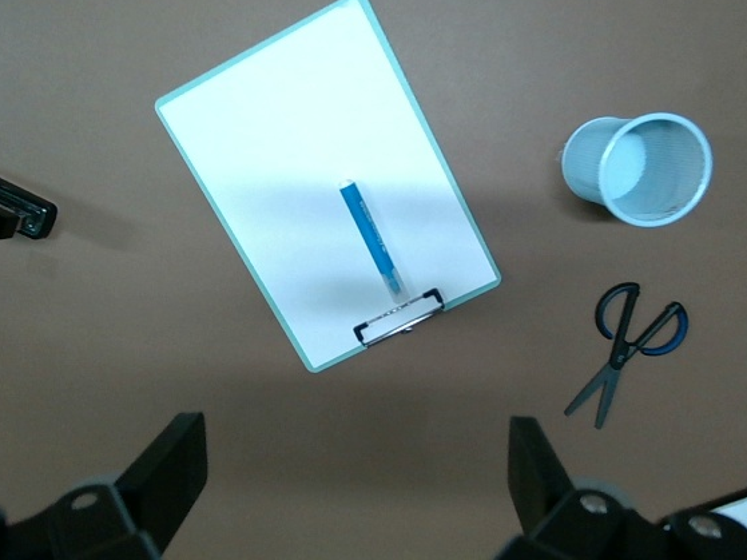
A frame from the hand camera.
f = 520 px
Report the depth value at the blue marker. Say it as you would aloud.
forty-nine centimetres
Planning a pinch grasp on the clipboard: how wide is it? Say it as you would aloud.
twenty-two centimetres
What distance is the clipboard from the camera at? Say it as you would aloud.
forty-nine centimetres
